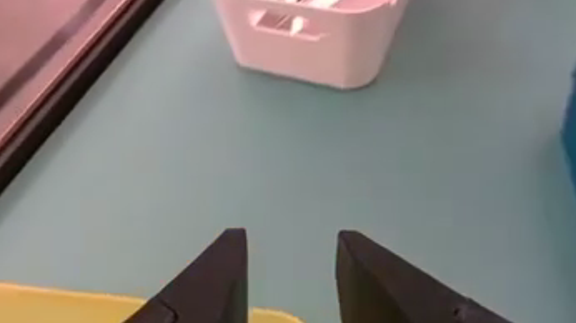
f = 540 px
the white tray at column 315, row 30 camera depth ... 15.4 in
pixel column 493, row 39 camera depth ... 17.6 in
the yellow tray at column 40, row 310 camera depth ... 10.9 in
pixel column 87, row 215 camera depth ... 14.5 in
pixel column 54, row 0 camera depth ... 80.5 in
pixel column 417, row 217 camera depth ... 13.8 in
